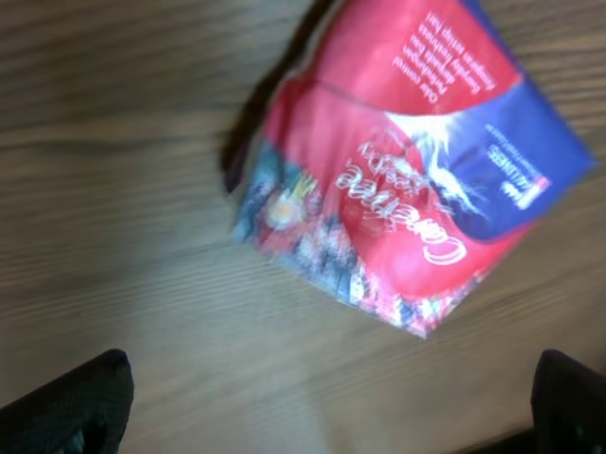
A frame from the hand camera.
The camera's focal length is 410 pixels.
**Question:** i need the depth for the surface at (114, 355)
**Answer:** Approximately 9.4 centimeters.

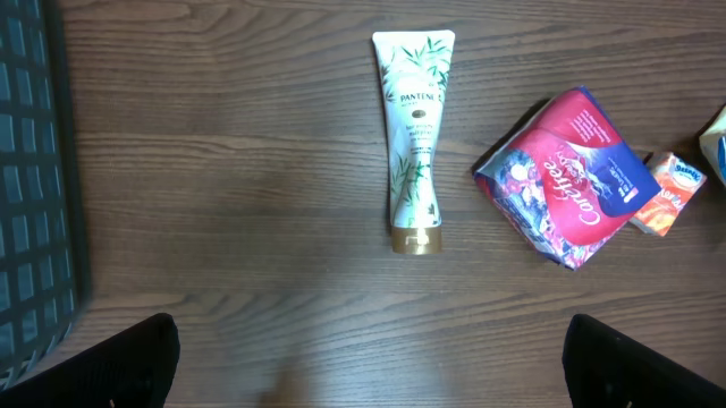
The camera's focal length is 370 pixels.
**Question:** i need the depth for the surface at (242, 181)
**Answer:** Approximately 36.9 centimeters.

